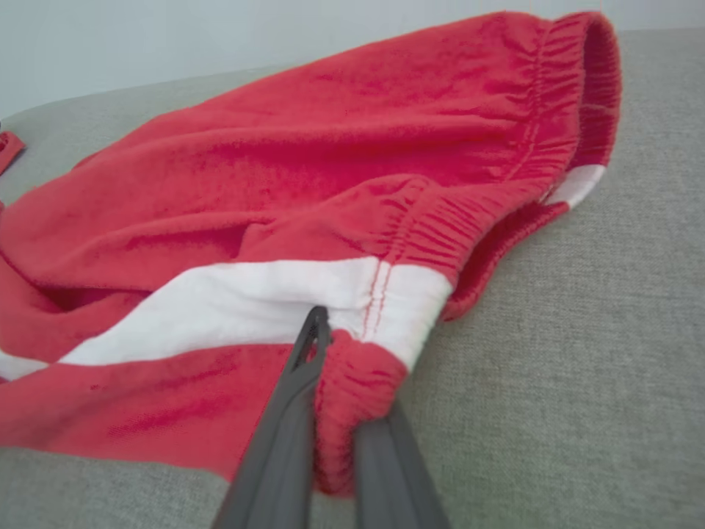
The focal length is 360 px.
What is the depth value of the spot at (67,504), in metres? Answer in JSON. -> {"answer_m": 0.121}
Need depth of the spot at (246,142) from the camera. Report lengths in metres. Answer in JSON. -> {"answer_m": 0.127}
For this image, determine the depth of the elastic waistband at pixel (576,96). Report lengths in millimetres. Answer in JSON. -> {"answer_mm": 118}
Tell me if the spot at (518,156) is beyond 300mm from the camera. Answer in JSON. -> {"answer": false}
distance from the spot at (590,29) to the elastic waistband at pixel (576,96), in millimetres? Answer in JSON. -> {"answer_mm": 23}
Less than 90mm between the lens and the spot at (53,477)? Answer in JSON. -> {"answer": false}
